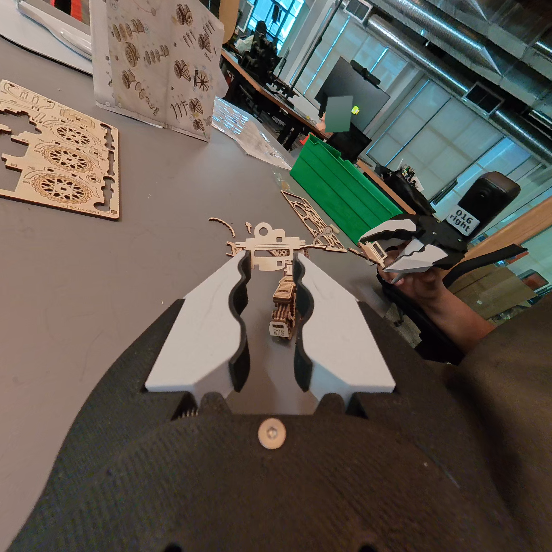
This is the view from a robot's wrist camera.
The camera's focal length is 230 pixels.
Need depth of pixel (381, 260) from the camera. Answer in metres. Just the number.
0.277
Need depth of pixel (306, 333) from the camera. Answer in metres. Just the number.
0.079
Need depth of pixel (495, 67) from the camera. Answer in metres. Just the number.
3.601
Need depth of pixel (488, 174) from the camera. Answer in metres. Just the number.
0.283
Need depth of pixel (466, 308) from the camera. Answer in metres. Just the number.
0.407
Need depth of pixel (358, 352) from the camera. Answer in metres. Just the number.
0.073
